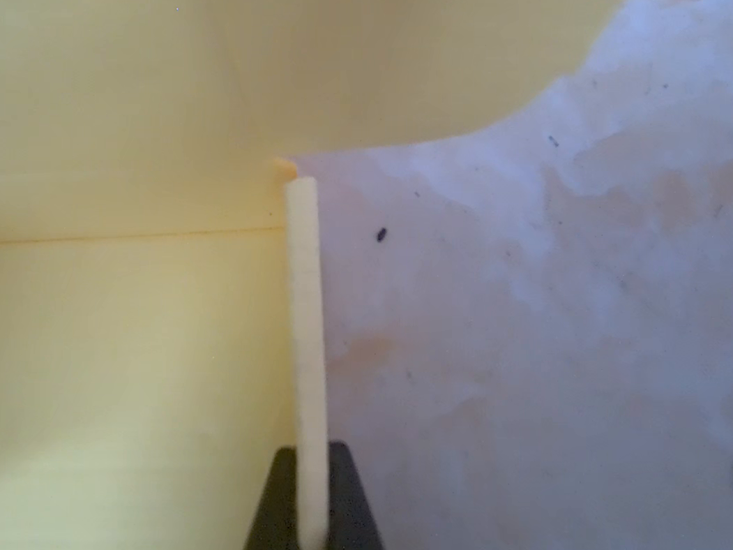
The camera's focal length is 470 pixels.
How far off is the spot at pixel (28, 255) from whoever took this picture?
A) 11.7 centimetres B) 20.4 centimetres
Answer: A
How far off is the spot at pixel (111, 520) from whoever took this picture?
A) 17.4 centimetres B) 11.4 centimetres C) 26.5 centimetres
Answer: B
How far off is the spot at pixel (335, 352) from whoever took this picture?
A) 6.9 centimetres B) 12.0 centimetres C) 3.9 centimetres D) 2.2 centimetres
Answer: B
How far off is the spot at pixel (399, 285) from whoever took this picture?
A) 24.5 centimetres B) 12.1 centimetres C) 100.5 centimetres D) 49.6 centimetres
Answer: B
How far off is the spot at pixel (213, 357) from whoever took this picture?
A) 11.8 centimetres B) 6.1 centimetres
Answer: A
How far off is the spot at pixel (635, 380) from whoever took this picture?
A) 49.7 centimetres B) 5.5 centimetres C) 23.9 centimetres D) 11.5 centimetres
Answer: D
